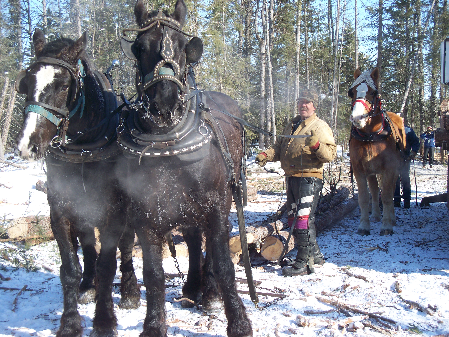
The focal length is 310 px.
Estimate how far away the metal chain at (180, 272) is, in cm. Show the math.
Edge pixels: (174, 257), (185, 284)
Actual size ~ 32.5 cm
Size in the image = sqrt((185 - 174)**2 + (284 - 257)**2) = 29 px
Depth = focal length * actual size / size in the image = 310 * 32.5 / 29 = 347.4 cm
